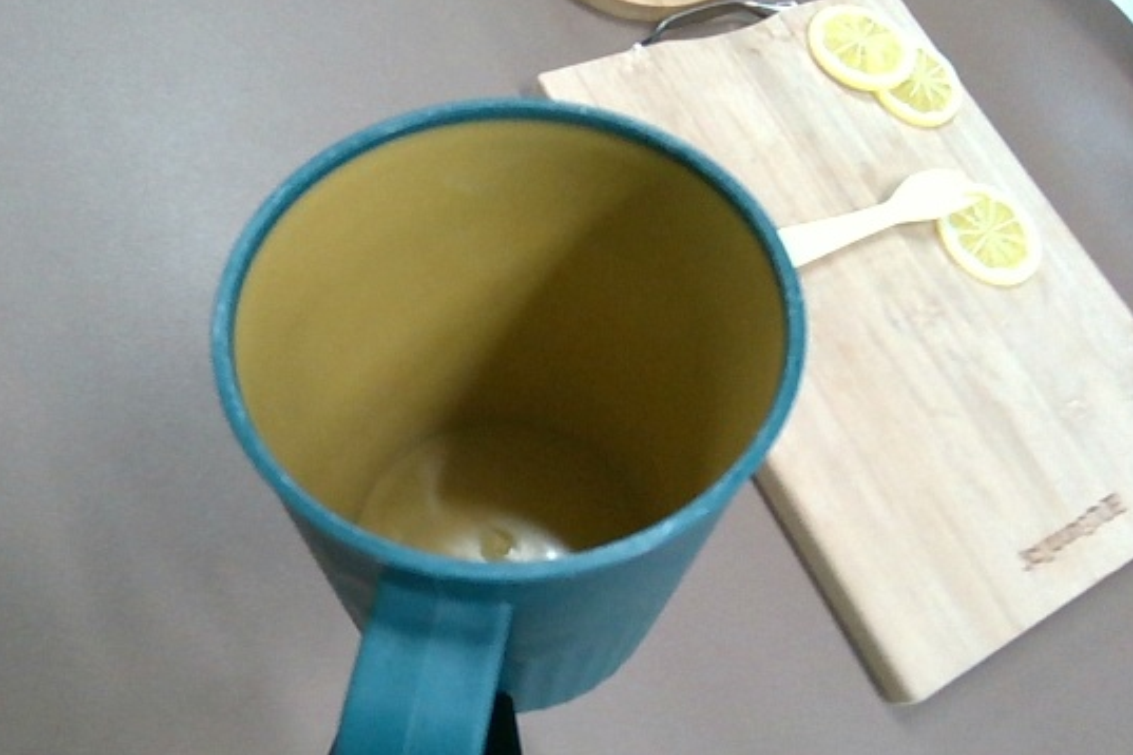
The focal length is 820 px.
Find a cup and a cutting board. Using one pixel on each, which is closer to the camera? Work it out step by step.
Cup: pixel (509, 332), depth ≈ 17.4 cm
Cutting board: pixel (954, 479), depth ≈ 36.8 cm
Depths: 17.4 < 36.8
Answer: cup
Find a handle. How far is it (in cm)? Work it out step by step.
Position in the image: (429, 659)
Edges: (349, 690), (490, 716)
Size in the image = sqrt((490 - 349)^2 + (716 - 690)^2) = 143 px
True size ≈ 1.9 cm
Depth = focal length * true size / size in the image = 820 * 1.9 / 143 = 10.9 cm
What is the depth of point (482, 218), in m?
0.15
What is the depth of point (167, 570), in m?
0.30
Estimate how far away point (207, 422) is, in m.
0.32
